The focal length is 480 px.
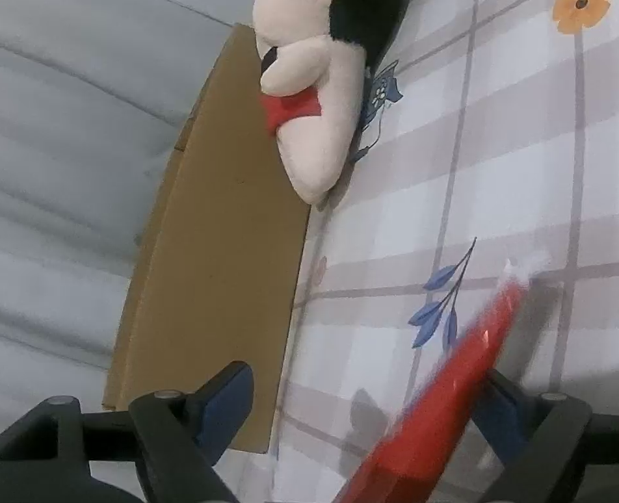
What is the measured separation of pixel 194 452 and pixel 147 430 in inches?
0.44

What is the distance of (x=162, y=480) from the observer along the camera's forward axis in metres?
0.064

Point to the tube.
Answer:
(449, 380)

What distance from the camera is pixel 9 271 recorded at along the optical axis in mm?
1168

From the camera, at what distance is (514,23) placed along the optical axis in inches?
7.46

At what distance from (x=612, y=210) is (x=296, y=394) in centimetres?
21.0

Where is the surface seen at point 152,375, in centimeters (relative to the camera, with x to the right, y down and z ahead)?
(-11.0, 8.5, 31.8)

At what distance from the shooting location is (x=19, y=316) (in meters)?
1.178

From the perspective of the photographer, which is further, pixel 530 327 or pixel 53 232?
pixel 53 232

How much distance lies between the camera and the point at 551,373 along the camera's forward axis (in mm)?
130

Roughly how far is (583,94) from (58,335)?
137.1 centimetres

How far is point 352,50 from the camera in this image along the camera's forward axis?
0.307 m

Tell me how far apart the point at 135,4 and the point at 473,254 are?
1625mm

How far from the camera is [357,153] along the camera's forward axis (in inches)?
11.98

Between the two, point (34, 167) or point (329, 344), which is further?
point (34, 167)

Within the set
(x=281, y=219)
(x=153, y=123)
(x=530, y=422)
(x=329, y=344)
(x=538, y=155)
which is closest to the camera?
(x=530, y=422)

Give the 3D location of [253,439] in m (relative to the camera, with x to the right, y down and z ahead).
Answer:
(-0.040, 0.127, 0.312)

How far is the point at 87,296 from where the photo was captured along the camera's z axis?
4.114 ft
